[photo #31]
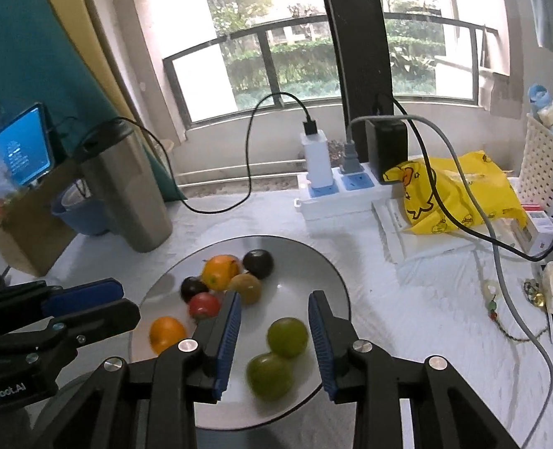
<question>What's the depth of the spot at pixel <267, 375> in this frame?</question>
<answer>5.1 inches.</answer>
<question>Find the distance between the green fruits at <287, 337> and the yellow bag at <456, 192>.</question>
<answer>6.9 inches.</answer>
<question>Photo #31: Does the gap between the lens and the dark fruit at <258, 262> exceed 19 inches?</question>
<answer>No.</answer>
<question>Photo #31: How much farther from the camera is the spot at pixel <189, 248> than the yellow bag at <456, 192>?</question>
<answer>5.0 inches.</answer>
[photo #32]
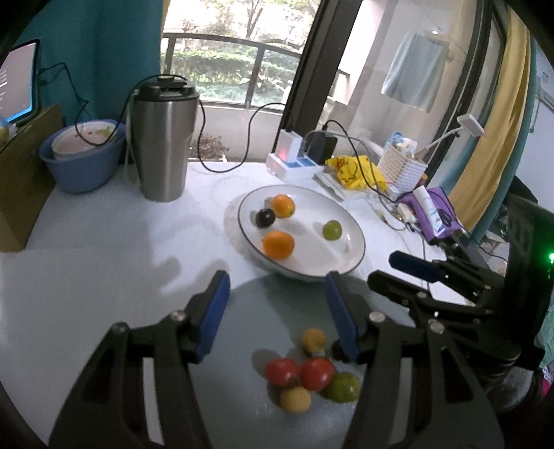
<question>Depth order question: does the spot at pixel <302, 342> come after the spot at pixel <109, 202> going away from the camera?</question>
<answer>No.</answer>
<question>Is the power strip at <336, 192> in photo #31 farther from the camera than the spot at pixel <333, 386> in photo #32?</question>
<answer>Yes.</answer>
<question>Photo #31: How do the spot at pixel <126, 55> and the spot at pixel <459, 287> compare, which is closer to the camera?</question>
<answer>The spot at pixel <459, 287>.</answer>
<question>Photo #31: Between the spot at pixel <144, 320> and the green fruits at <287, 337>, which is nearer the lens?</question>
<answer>The green fruits at <287, 337>.</answer>
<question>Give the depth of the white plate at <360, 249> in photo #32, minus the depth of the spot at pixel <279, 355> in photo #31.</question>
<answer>4.5 inches.</answer>
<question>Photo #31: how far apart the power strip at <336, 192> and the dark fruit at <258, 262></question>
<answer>4.8 inches.</answer>
